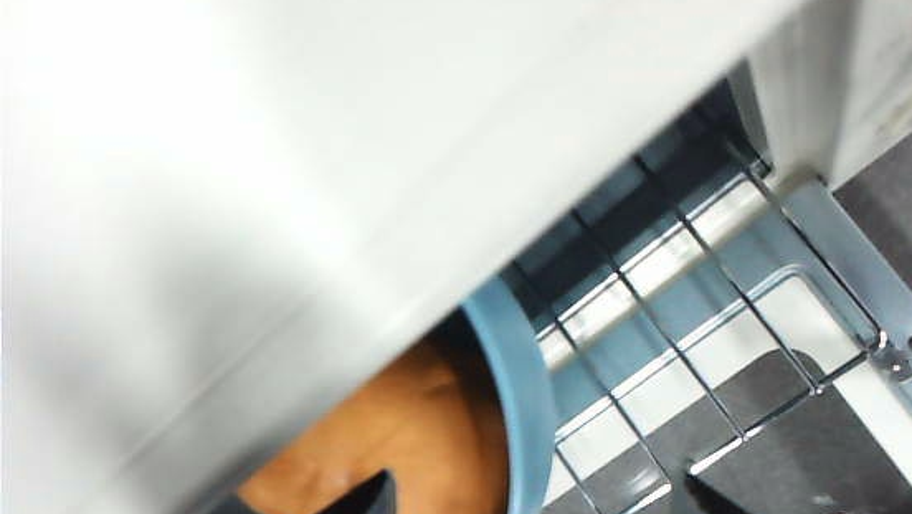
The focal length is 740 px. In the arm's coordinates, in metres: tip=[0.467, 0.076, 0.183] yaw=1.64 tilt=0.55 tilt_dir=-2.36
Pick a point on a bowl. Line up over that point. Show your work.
Bowl: at (524, 432)
Spot straight below the gripper: (689, 432)
Error right in the image ≈ -0.009 m
Error up in the image ≈ 0.009 m
Image right, in the arm's axes = (cos(yaw), sin(yaw)) = (cos(1.64), sin(1.64)) = (-0.069, 0.998)
Image up, in the arm's axes = (-sin(yaw), cos(yaw)) = (-0.998, -0.069)
Move = error right * image right + error up * image up = -0.009 * (-0.069, 0.998) + 0.009 * (-0.998, -0.069) = (-0.008, -0.010) m
Goal = tip + move = (0.467, 0.076) + (-0.008, -0.010) = (0.459, 0.066) m
Distance to move = sqrt((-0.008)^2 + (-0.010)^2) = 0.013 m
Lined up to begin with (within 0.02 m)? 0.013 < 0.02, so yes
